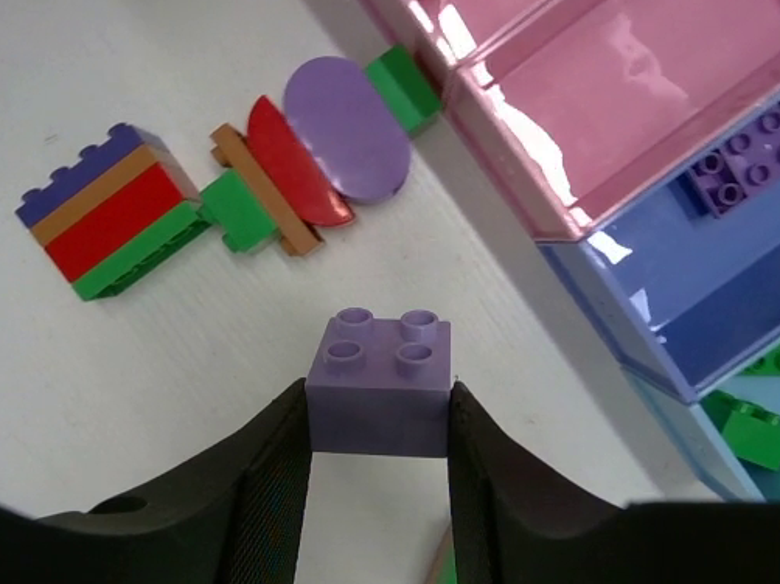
Q1. Suppose the purple brick seen at (379,376) and the small green brick seen at (230,205) trade spots. Would the purple brick seen at (379,376) then be the one farther right in the image?
A1. No

Q2. Which way, left or right, is the correct direction to pan the camera to centre the small green brick seen at (230,205)?
A2. Left

Q3. Suppose you list the objects from nearest to farthest relative to the camera. Is the small green brick seen at (230,205) listed earlier than the purple brick seen at (379,376)?
A3. No

